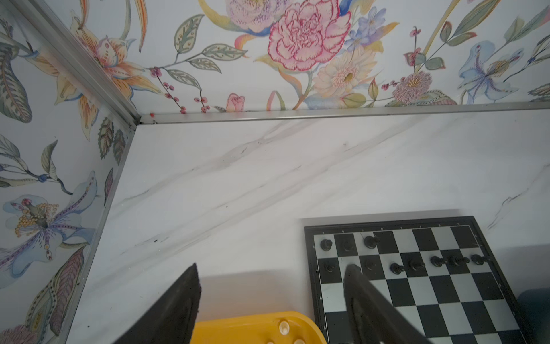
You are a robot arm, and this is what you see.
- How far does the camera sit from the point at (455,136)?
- ~463 mm
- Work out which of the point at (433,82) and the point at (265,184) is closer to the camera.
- the point at (265,184)
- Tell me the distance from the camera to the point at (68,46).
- ~346 mm
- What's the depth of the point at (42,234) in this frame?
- ~327 mm
